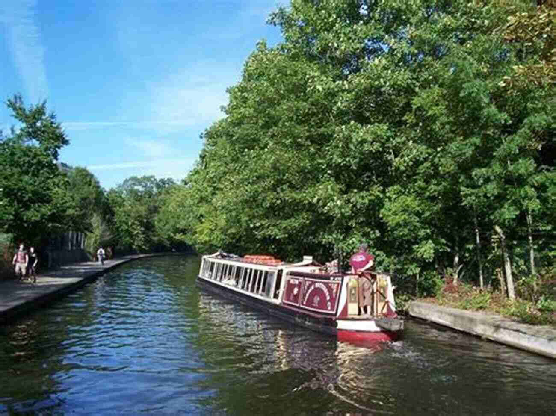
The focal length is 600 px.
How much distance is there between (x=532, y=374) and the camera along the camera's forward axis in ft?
39.8

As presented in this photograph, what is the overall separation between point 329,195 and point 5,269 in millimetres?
17545

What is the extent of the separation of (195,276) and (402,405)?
35.4 meters

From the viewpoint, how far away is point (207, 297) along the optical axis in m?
28.6

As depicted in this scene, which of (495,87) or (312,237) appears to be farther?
(312,237)

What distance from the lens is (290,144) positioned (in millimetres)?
24516

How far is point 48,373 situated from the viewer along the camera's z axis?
1242 cm

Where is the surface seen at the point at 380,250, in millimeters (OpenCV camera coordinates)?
(3712, 1528, 21812)

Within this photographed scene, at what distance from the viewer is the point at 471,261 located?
20.8 m

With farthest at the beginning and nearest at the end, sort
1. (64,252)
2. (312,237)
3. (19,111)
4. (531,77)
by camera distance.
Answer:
(64,252)
(19,111)
(312,237)
(531,77)

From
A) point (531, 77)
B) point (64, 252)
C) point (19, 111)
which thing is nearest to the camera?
point (531, 77)

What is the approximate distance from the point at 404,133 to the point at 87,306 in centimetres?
1404

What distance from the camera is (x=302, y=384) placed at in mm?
11641

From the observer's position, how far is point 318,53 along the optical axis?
23719 mm

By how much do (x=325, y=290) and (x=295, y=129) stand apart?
26.4 ft

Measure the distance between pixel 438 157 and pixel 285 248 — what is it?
48.7 feet

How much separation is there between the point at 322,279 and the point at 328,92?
6878 mm

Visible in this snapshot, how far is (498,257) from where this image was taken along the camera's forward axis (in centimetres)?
1906

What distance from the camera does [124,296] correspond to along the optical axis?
28406mm

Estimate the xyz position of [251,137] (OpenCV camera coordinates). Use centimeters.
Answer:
(-136, -360, 3086)

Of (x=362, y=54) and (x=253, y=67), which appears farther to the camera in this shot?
(x=253, y=67)

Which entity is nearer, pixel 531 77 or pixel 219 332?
pixel 531 77

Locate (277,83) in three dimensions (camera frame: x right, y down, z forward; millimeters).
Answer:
(-9, -5296, 25719)
